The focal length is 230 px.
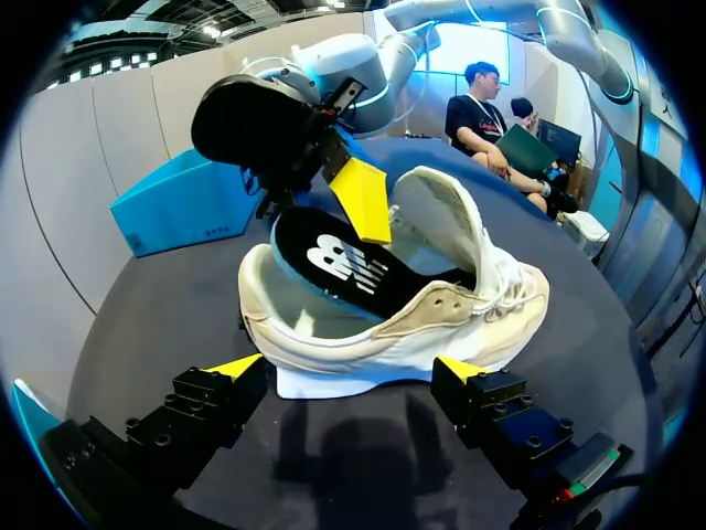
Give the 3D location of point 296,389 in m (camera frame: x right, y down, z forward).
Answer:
(-0.044, 0.095, 0.167)

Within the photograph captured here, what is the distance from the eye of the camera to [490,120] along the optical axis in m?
1.017

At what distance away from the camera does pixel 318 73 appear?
0.188 metres

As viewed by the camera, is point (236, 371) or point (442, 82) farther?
point (442, 82)

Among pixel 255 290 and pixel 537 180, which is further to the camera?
pixel 537 180

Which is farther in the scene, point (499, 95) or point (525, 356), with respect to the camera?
point (499, 95)

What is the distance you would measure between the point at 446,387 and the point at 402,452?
10.8cm

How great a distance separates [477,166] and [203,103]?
73.2cm

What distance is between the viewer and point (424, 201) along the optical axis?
136 mm

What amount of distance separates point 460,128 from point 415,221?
4.007 ft

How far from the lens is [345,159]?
4.53 inches

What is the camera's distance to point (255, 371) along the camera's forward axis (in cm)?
9.0

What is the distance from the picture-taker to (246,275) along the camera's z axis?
0.407ft

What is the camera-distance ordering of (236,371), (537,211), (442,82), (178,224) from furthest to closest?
1. (442,82)
2. (537,211)
3. (178,224)
4. (236,371)

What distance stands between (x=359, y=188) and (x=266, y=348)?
0.110 meters

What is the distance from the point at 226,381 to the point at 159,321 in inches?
11.04

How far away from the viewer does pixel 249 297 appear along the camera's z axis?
12.5cm

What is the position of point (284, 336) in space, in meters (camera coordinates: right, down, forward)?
(-0.038, 0.038, 0.126)

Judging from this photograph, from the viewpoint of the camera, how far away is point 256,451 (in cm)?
13.9

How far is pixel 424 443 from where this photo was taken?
141 millimetres

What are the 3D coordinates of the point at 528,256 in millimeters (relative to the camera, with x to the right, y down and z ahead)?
(280, -22, 288)

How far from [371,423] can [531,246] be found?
0.362 metres

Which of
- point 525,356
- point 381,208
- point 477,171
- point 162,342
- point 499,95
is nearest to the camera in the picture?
point 381,208
